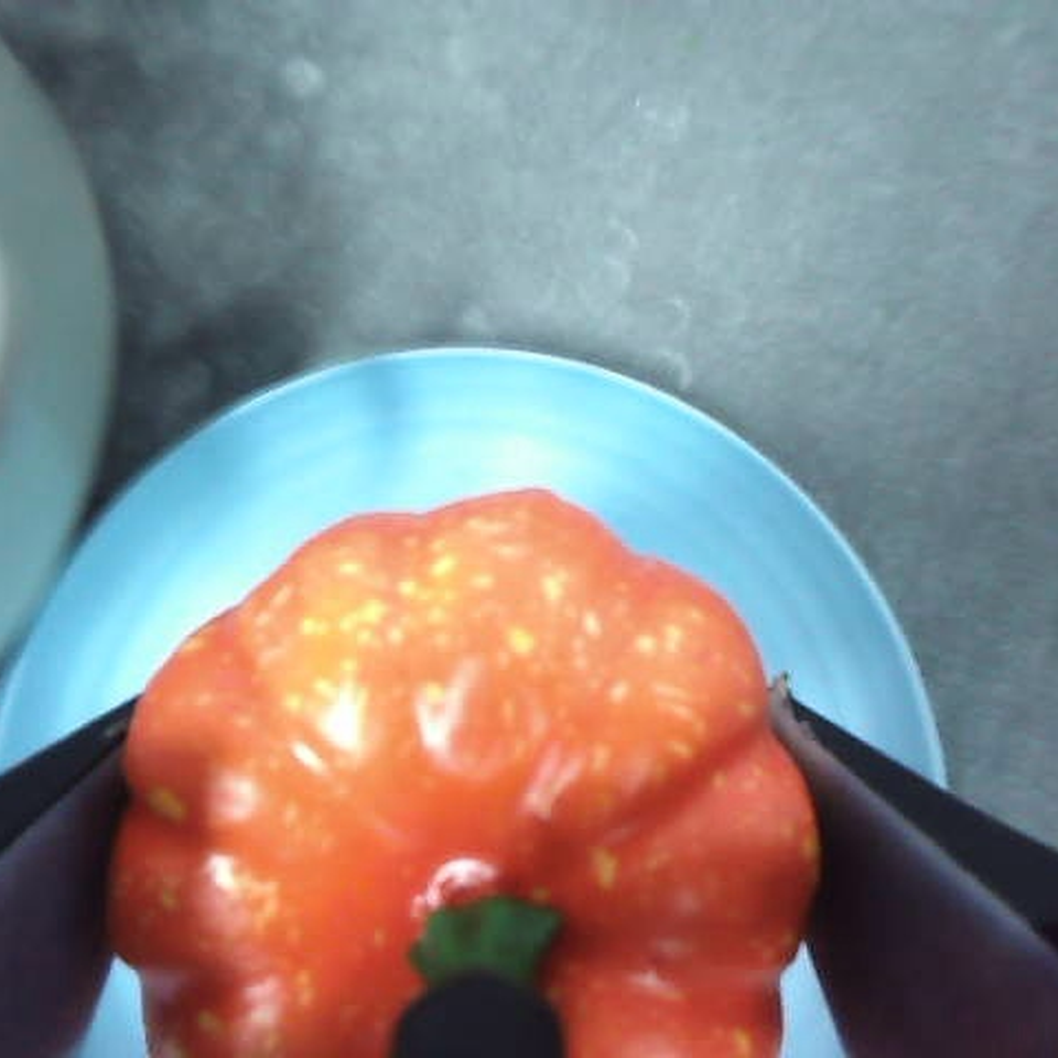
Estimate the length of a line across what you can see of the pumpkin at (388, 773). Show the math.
True size ≈ 7.1 cm
Opposite edges: (126, 773), (799, 773)
Size in pixels = 799 - 126 = 673 px
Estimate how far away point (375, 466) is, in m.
0.25
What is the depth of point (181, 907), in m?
0.10
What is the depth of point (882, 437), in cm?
24.7
